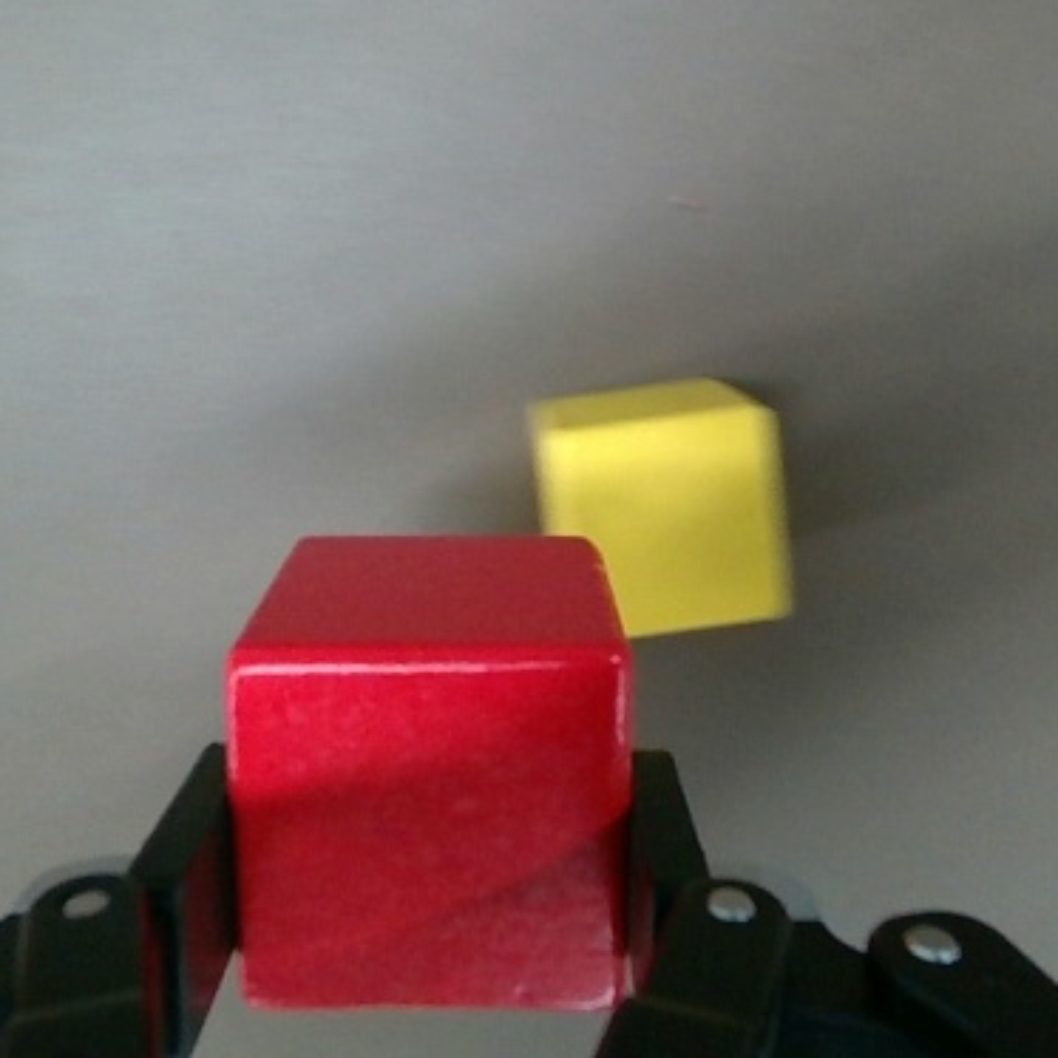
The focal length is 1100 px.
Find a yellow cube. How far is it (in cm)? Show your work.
Pixel: (662, 475)
Edges: (544, 522), (783, 494)
Size in the image = √((783 − 544)² + (522 − 494)²) = 241 px
Actual size ≈ 5.5 cm
Distance = focal length × actual size / size in the image = 1100 × 5.5 / 241 = 25.1 cm
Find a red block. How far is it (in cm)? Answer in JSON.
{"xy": [429, 690], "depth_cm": 13.8}
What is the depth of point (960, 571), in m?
0.302
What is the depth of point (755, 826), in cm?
30.9
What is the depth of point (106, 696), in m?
0.296
